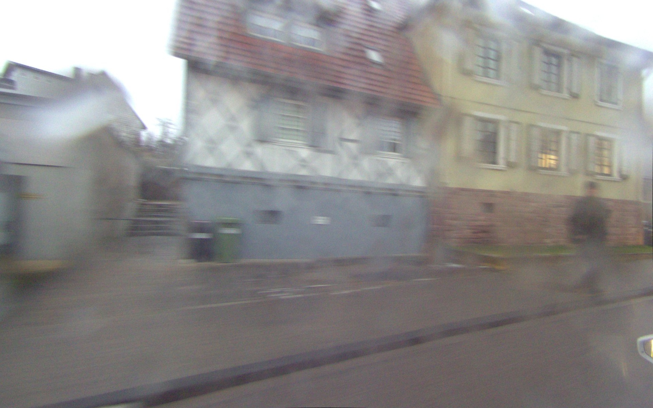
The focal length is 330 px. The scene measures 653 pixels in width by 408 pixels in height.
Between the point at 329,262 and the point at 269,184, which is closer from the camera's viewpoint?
the point at 329,262

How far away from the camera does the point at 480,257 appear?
8.60m

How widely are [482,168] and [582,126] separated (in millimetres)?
5123

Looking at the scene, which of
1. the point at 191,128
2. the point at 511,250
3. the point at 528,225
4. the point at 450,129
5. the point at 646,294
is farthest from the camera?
the point at 528,225

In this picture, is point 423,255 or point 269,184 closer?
point 269,184

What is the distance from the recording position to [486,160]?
1125 cm

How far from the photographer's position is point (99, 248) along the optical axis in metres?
8.96

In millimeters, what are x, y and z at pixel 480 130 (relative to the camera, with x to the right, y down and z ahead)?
(5258, -2521, 11622)

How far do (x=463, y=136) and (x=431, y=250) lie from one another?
371 centimetres

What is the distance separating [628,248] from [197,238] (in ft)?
43.8

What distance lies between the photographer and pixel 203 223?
7850 mm

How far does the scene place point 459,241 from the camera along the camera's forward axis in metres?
10.9

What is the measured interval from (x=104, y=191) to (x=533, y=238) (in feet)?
46.5

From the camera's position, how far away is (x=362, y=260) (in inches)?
374

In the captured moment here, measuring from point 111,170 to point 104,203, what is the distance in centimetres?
130

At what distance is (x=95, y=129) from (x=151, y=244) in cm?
324

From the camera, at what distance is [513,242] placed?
1166 centimetres

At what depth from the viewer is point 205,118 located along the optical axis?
26.9 ft

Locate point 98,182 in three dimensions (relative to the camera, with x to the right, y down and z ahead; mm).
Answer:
(-6210, -630, 9005)

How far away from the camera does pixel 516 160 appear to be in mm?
11748

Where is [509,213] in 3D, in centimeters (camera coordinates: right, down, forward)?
(628, 24, 1166)

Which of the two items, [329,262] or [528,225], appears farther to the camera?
[528,225]

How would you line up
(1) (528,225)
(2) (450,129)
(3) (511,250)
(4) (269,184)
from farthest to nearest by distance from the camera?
(1) (528,225) → (2) (450,129) → (3) (511,250) → (4) (269,184)
